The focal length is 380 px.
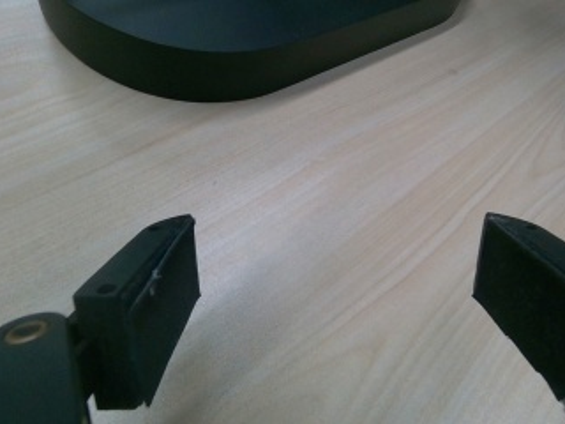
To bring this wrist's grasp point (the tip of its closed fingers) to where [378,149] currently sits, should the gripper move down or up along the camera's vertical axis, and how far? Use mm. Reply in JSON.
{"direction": "up", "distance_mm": 39}

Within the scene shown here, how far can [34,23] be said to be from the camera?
0.18 metres

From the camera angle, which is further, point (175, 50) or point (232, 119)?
point (232, 119)

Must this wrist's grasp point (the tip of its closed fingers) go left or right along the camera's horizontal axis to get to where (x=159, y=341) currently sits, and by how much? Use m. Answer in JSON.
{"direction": "left", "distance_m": 0.039}

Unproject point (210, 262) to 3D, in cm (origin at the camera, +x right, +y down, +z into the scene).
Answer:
(-2.7, 1.9, 14.5)

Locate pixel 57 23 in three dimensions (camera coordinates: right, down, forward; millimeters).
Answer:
(-97, -81, 169)

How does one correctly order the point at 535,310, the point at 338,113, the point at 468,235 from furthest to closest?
1. the point at 338,113
2. the point at 468,235
3. the point at 535,310

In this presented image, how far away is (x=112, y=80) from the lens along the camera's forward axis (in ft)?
0.58

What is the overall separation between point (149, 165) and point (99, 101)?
0.127 feet

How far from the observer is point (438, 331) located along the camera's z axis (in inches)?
5.88

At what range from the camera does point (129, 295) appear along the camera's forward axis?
66 millimetres

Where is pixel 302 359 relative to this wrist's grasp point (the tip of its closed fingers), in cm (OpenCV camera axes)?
(-0.8, 4.4, 2.2)

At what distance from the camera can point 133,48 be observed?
0.513 ft

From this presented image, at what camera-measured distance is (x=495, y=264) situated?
3.35 inches

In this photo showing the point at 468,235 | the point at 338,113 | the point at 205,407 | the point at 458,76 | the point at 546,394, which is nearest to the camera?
the point at 205,407

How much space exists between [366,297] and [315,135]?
3.21 inches

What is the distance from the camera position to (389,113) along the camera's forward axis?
205 millimetres

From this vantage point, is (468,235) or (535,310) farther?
(468,235)

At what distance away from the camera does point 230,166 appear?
167 mm

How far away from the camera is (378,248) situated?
16.3 centimetres

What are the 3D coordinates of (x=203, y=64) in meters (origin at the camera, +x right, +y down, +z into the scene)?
(-0.033, -0.062, 0.161)

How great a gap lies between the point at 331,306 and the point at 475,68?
197 mm

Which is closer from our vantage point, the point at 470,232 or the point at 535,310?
the point at 535,310

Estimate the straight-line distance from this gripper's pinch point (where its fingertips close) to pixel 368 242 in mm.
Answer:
55

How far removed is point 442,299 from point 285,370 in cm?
7.2

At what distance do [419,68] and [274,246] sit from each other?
0.15 meters

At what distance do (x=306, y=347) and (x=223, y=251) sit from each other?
0.154 ft
